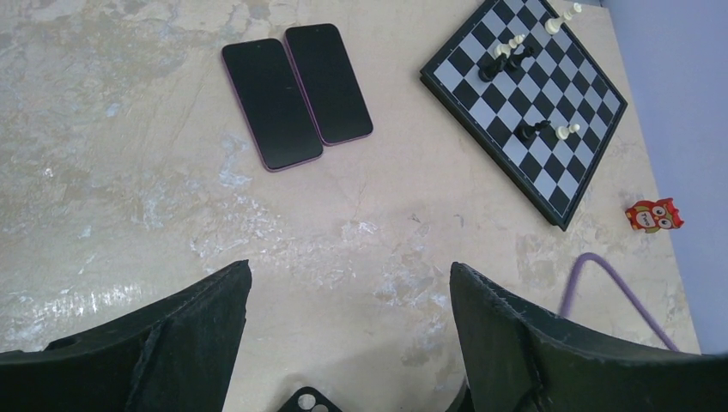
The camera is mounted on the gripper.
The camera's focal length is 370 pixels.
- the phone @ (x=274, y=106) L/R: left
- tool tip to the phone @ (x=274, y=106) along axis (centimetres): 27.5
